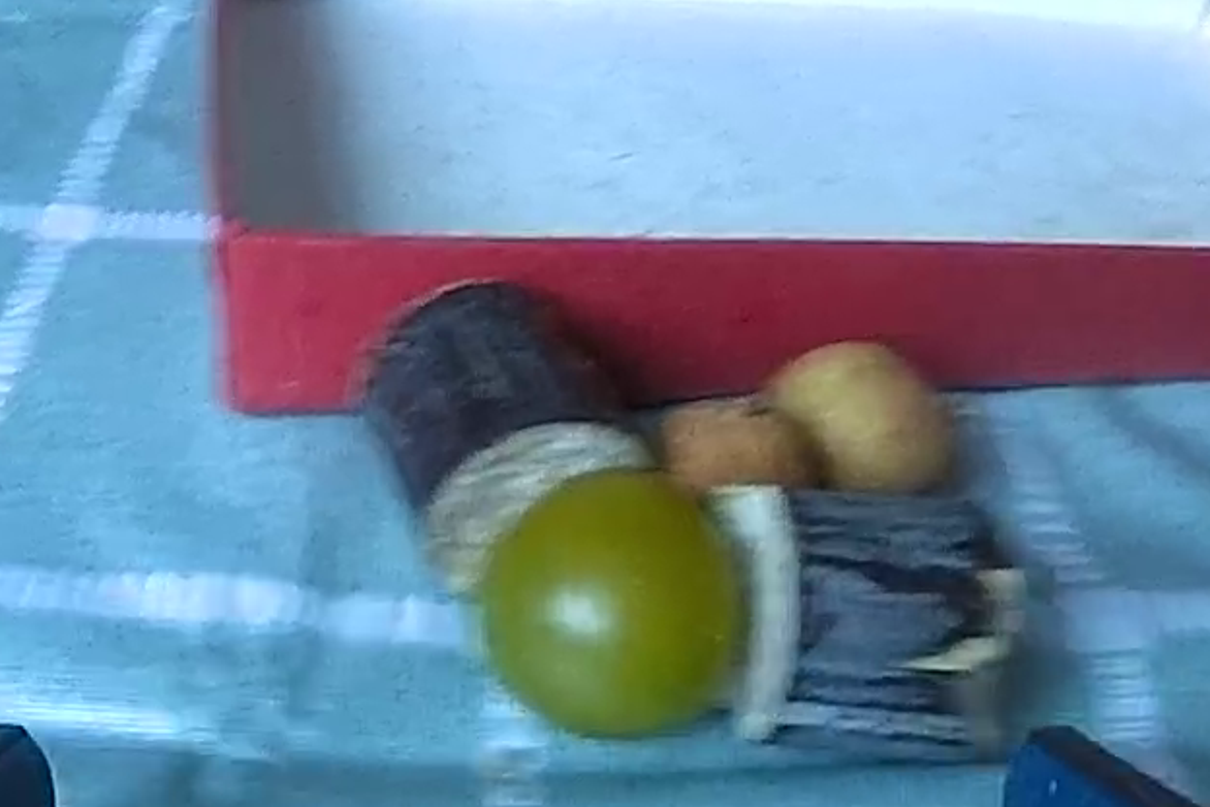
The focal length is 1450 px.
grip width for the green round fruit @ (609, 598): 0.031 meters
